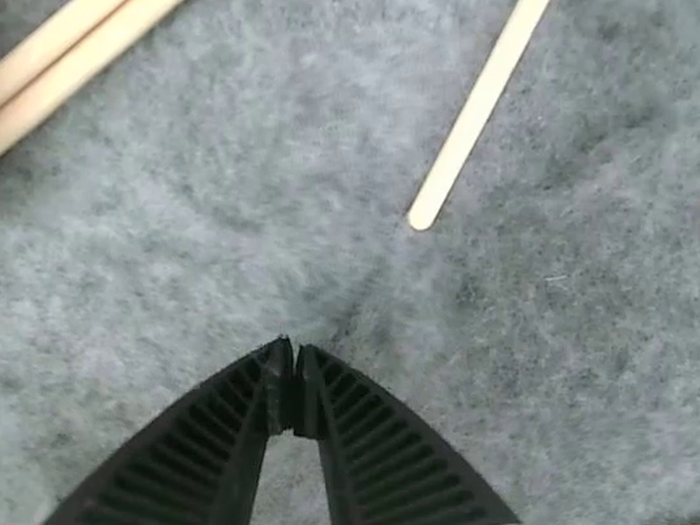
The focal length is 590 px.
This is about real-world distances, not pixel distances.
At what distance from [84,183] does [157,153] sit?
1.6cm

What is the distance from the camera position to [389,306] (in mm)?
134

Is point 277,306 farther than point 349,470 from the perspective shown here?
Yes

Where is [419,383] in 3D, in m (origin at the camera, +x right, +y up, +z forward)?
(0.016, -0.029, 0.139)

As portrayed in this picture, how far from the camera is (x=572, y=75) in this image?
131mm

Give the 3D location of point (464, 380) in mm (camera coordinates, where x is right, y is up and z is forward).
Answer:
(27, -28, 141)

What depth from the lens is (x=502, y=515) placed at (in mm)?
84

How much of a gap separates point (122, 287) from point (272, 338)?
34 mm

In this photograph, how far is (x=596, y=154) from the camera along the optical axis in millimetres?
135

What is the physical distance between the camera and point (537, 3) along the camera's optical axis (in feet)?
0.41

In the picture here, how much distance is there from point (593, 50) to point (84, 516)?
0.13 meters

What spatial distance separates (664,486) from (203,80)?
0.15 meters

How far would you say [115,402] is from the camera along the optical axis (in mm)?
129

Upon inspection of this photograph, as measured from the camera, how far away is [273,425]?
4.47 inches

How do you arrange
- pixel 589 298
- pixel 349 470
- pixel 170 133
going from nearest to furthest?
pixel 349 470, pixel 170 133, pixel 589 298

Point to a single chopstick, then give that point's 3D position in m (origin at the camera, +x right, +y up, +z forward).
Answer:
[489,88], at (0.030, 0.037, 0.126)

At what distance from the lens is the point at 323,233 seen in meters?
0.13

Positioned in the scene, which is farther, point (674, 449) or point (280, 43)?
point (674, 449)
